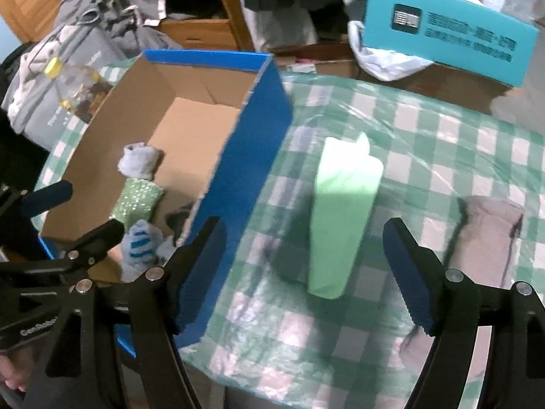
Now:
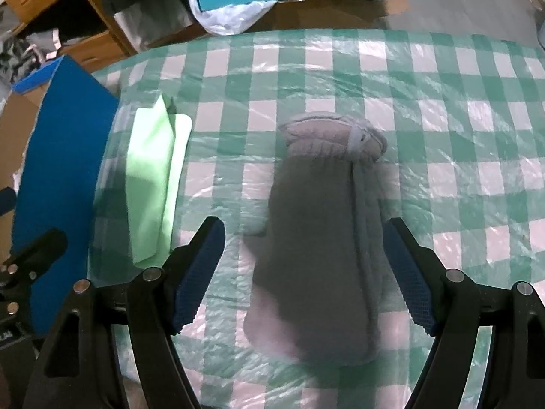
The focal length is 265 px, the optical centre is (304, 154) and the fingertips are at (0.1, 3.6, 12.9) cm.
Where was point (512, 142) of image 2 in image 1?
out of view
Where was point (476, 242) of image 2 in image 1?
out of view
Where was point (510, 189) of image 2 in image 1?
out of view
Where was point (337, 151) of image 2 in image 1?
[507, 228]
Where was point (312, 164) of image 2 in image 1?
[492, 235]
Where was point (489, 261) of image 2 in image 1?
out of view
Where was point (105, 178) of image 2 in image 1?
[278, 196]
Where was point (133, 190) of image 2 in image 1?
[322, 219]
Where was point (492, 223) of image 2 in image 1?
out of view
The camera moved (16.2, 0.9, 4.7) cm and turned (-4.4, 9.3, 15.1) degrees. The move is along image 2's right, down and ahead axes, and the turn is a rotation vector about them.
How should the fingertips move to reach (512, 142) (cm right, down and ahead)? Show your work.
Same point in image 1: out of view, so can't triangulate
Depth ≈ 22.8 cm
Right of the camera ≈ 23.3 cm
Down from the camera ≈ -1.4 cm
Offset = (right, down, depth) - fingertips = (23.3, -1.4, 22.8) - (0.1, 3.6, 12.9) = (23.2, -5.0, 9.9) cm
Between the fingers? no
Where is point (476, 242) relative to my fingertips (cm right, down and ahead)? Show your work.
Same point in image 1: out of view, so can't triangulate
Depth ≈ 20.4 cm
Right of the camera ≈ 16.4 cm
Down from the camera ≈ 8.4 cm
Offset = (right, down, depth) - fingertips = (16.4, 8.4, 20.4) - (0.1, 3.6, 12.9) = (16.3, 4.8, 7.5) cm
Between the fingers? no
